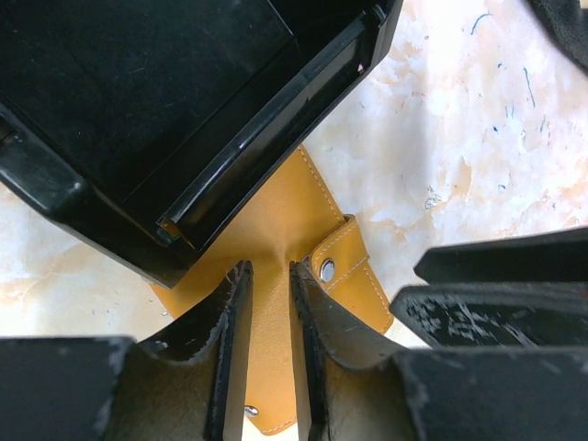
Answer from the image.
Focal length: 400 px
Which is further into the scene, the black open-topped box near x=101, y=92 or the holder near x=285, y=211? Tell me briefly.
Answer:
The holder is deeper.
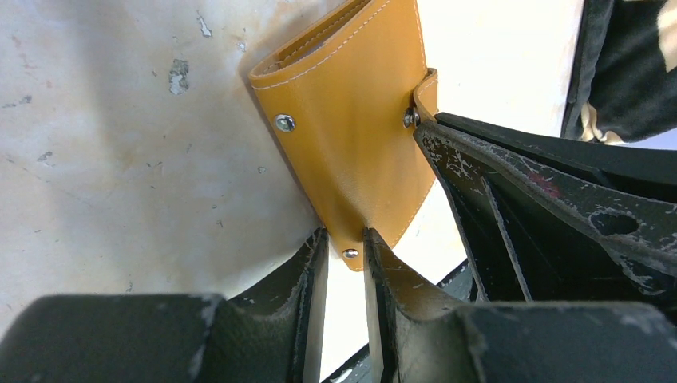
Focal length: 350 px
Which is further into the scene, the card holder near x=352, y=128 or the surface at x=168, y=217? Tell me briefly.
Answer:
The card holder near x=352, y=128 is deeper.
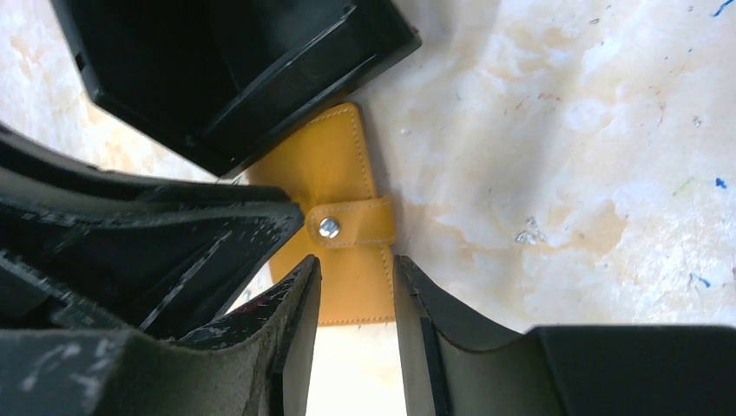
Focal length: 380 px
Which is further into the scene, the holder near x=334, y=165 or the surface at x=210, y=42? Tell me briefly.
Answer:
The surface at x=210, y=42 is deeper.
